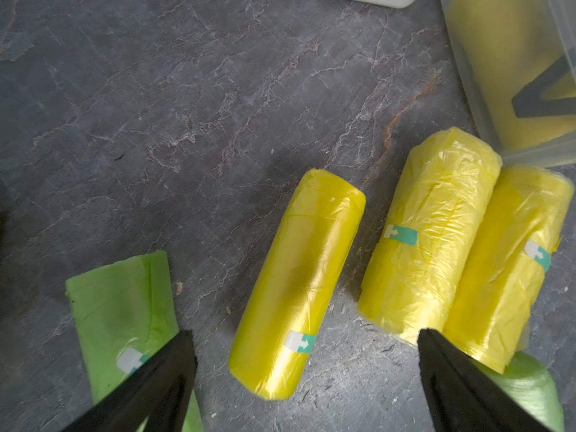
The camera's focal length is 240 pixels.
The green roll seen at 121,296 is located 0.112 m from the end effector's fingertips.
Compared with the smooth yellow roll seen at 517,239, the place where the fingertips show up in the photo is lower.
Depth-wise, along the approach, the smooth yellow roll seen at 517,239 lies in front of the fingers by 0.079 m.
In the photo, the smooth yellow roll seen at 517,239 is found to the right of the gripper.
